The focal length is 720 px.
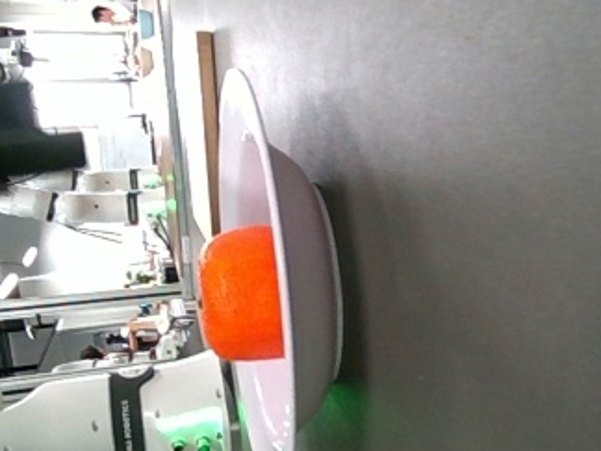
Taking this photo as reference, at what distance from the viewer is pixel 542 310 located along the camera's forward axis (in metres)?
0.152

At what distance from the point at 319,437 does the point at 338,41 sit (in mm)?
219

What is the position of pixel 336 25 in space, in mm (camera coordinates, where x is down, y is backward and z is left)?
(-82, -302, -15)

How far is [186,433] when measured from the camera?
0.898 metres

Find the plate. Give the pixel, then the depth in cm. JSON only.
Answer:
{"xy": [292, 223], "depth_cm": 29.2}

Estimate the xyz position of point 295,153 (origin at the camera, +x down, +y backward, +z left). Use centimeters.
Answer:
(-3.9, -40.0, 0.2)

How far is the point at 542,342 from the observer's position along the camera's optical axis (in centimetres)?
15.3

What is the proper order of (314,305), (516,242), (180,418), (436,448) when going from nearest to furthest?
(516,242) → (436,448) → (314,305) → (180,418)

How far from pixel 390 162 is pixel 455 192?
55mm

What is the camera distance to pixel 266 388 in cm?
41.0

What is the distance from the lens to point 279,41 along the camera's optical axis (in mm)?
421

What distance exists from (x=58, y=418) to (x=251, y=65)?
1.850ft

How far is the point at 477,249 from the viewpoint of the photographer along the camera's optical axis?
0.599 ft

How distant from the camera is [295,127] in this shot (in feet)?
1.293

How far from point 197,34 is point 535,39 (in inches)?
26.73

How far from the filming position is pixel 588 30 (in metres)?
0.130

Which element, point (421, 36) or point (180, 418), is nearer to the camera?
point (421, 36)

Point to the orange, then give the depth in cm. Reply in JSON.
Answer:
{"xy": [242, 294], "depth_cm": 33.5}

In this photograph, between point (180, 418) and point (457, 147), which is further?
point (180, 418)
